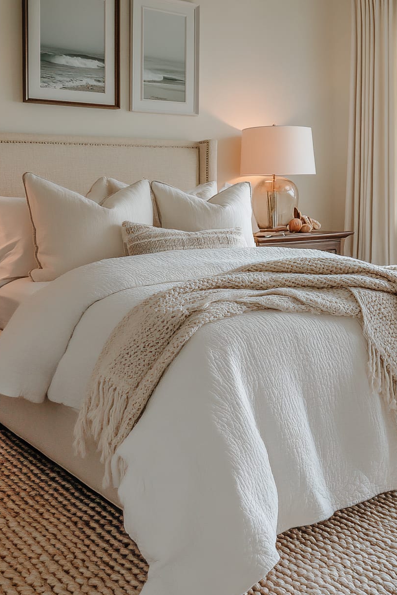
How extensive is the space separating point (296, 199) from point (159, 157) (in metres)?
0.94

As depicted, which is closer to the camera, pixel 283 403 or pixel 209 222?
pixel 283 403

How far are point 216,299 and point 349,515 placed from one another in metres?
0.76

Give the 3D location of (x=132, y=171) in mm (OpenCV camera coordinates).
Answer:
(-359, -681, 3555)

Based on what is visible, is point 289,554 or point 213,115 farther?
point 213,115

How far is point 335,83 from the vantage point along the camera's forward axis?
15.0 ft

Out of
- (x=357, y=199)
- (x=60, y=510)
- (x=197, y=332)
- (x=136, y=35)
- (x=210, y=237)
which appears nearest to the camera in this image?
(x=197, y=332)

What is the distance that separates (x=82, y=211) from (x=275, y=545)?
1.65 meters

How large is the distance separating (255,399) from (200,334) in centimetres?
21

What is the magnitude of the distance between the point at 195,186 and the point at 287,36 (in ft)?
4.32

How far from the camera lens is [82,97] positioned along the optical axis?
135 inches

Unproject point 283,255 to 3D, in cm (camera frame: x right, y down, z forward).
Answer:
(34, -17, 259)

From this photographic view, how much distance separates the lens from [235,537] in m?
1.39

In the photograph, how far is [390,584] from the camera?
1550 millimetres

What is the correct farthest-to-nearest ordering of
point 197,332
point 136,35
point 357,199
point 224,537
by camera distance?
point 357,199 → point 136,35 → point 197,332 → point 224,537

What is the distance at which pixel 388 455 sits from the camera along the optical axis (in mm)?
1870

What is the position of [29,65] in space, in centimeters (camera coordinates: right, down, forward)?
(-83, -114, 323)

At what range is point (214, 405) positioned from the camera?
4.90ft

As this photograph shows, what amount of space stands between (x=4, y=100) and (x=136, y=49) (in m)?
0.81

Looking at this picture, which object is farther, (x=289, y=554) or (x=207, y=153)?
(x=207, y=153)

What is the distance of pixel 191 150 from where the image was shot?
12.5ft

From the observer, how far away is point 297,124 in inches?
174

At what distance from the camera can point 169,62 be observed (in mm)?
3734
